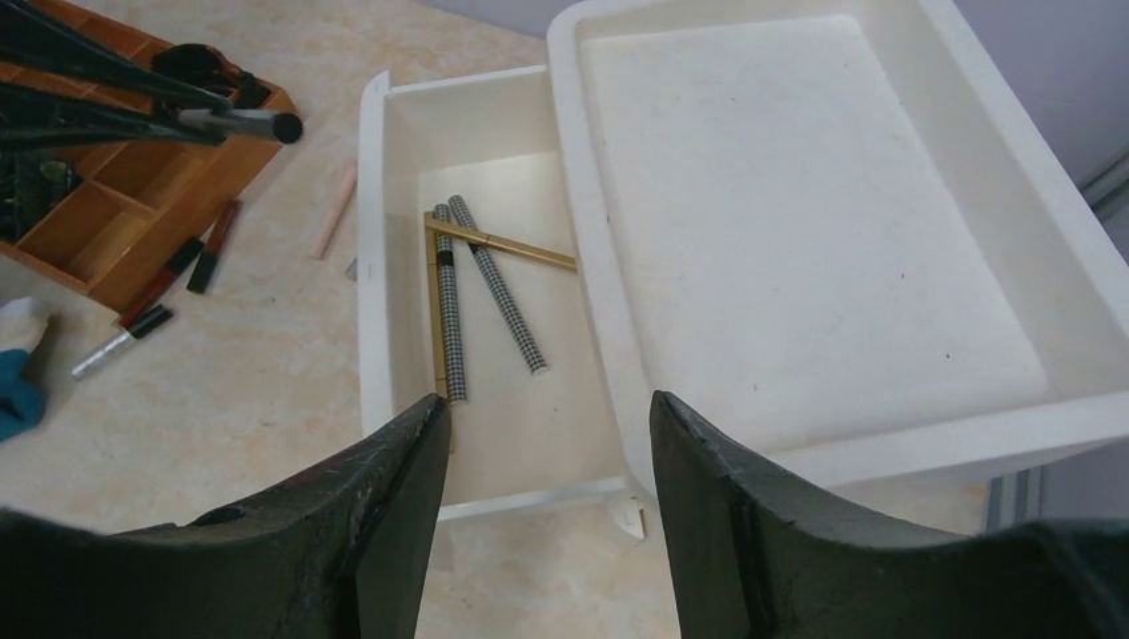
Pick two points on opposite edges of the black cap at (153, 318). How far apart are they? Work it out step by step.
Actual size ≈ 3.5 cm
Opposite edges: (131, 333), (167, 309)
Size in the image = sqrt((167 - 131)^2 + (333 - 309)^2) = 43 px
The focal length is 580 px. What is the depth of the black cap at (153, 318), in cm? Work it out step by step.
Distance from the camera = focal length * actual size / size in the image = 580 * 3.5 / 43 = 47.2 cm
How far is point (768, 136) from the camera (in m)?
0.291
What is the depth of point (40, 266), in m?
0.485
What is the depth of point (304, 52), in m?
0.662
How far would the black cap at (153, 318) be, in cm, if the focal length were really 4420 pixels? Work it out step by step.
Distance from the camera = focal length * actual size / size in the image = 4420 * 3.5 / 43 = 359.8 cm
